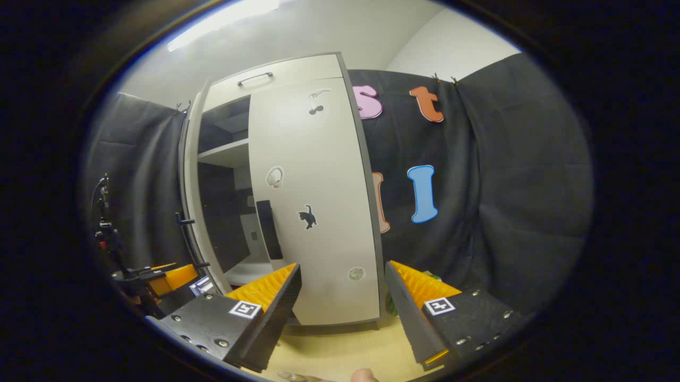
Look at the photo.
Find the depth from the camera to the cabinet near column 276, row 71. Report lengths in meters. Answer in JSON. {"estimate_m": 0.353}
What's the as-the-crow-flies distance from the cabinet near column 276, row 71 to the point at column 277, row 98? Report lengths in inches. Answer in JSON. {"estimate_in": 5.4}
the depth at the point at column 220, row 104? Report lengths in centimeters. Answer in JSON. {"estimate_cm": 34.5}
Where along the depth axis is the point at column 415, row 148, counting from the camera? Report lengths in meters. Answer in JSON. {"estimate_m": 0.710}
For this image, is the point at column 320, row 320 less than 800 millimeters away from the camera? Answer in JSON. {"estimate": true}
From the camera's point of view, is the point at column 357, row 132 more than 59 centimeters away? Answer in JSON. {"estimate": false}
